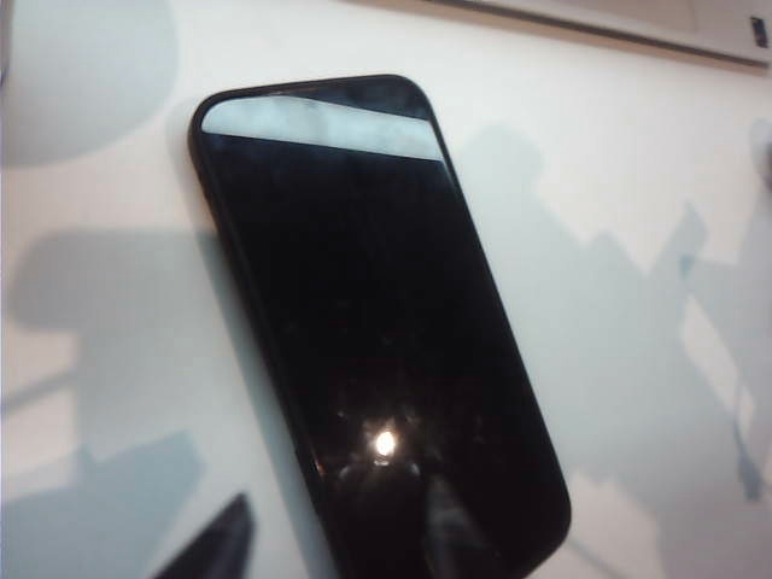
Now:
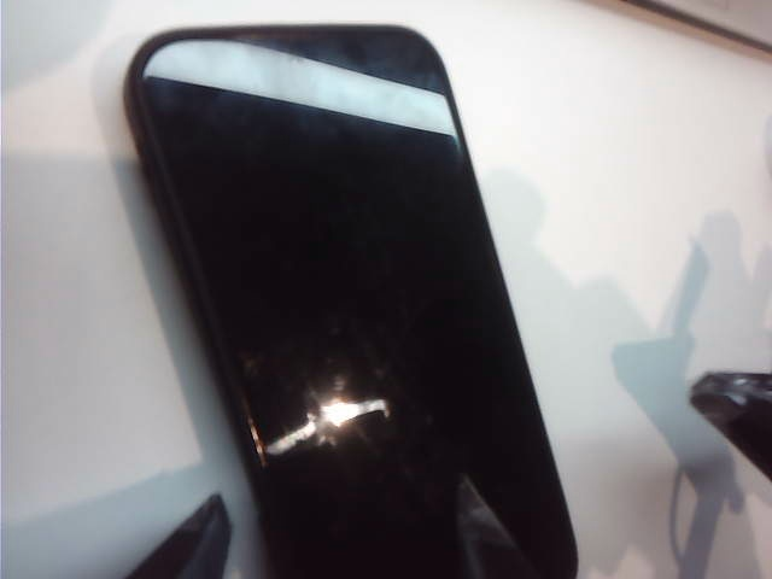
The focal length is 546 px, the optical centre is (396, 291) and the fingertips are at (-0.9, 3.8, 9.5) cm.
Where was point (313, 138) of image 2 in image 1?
[328, 170]
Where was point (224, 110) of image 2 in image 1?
[261, 151]
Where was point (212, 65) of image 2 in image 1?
[250, 118]
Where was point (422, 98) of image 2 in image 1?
[412, 130]
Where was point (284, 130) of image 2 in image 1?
[306, 167]
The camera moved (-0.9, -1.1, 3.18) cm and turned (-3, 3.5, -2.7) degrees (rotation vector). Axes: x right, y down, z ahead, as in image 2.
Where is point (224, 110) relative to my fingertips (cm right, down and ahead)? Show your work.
Same point in image 1: (261, 151)
Lens distortion: small
Corrected for the turn = (261, 151) rotated by (3, -3.5, 2.7) degrees = (230, 110)
Disparity in x = 230 - 224 = 6 px, too small to triangulate
Depth: about 10.7 cm
Right of the camera = (x - centre x) * depth / focal length = (224 - 396) * 10.7 / 546 = -3.4 cm
Down from the camera = (y - centre y) * depth / focal length = (110 - 291) * 10.7 / 546 = -3.5 cm
From the fingertips = (right, down, depth) - fingertips = (-3.4, -3.5, 10.7) - (-0.9, 3.8, 9.5) = (-2.5, -7.3, 1.2) cm
Between the fingers? no
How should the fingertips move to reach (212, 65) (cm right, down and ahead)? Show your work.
Same point in image 1: (250, 118)
Lens distortion: small, but the shift is too small to rely on once the turn is undone
Depth: about 10.7 cm
Right of the camera = (x - centre x) * depth / focal length = (212 - 396) * 10.7 / 546 = -3.6 cm
Down from the camera = (y - centre y) * depth / focal length = (65 - 291) * 10.7 / 546 = -4.4 cm
From the fingertips = (right, down, depth) - fingertips = (-3.6, -4.4, 10.7) - (-0.9, 3.8, 9.5) = (-2.7, -8.2, 1.2) cm
Between the fingers? no
